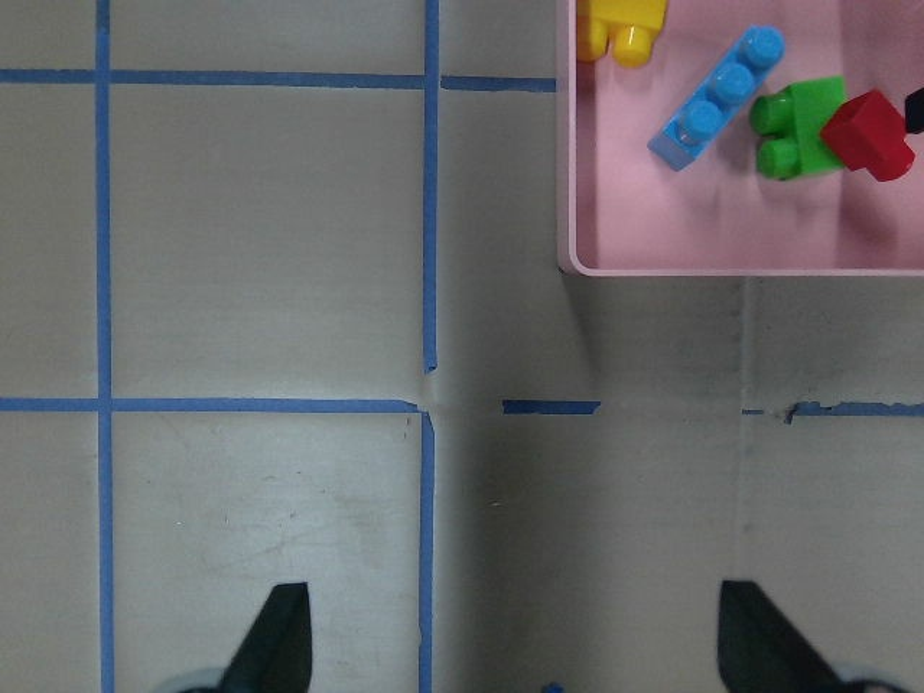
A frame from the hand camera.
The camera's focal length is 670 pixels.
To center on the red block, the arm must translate right.
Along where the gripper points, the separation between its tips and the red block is 299 millimeters.
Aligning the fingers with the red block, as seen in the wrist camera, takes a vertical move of 166 millimeters up.
